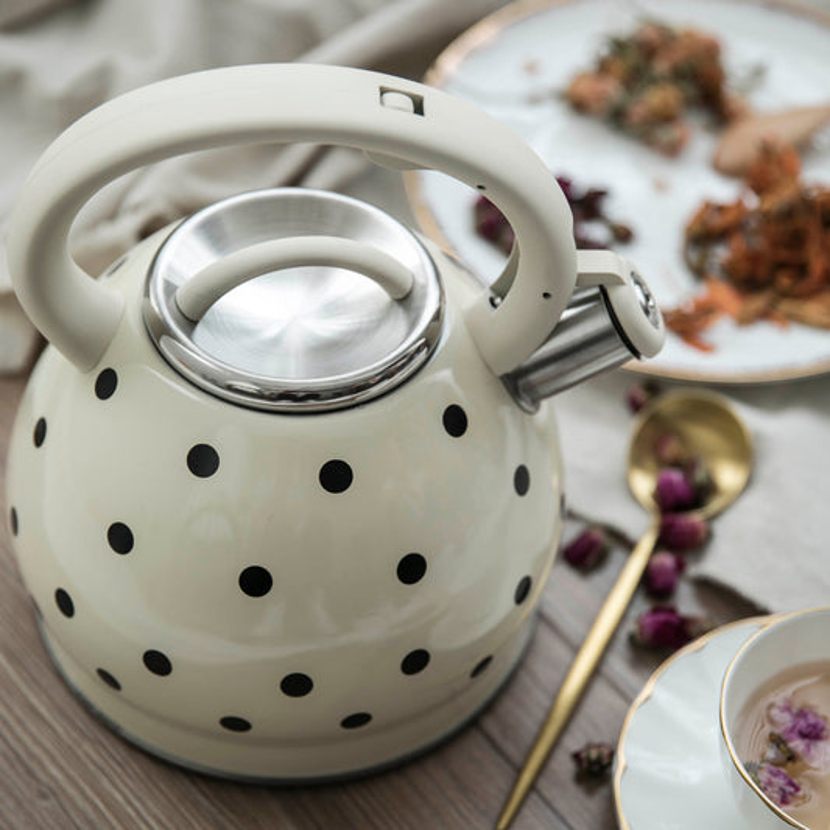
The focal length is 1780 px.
How much distance separates the camera from the gold spoon bowl located at (699, 439)?
Answer:
0.848 m
I want the one farther from the camera, the stainless steel lid or the gold spoon handle located at (580, 671).
Answer:
The gold spoon handle
Depth check: is the spot at pixel (738, 133) in front of the kettle handle located at (293, 120) from the camera's point of view?
Answer:
No
The spot at pixel (164, 393) is how far from the camera?
Answer:
0.630 m
I'm trying to figure out if the spot at pixel (821, 212) or the spot at pixel (231, 567) is closer to the camera. Which?
Answer:
The spot at pixel (231, 567)
Say how far the stainless steel lid located at (295, 304) is from the spot at pixel (738, 133).
Answer:
0.413 m
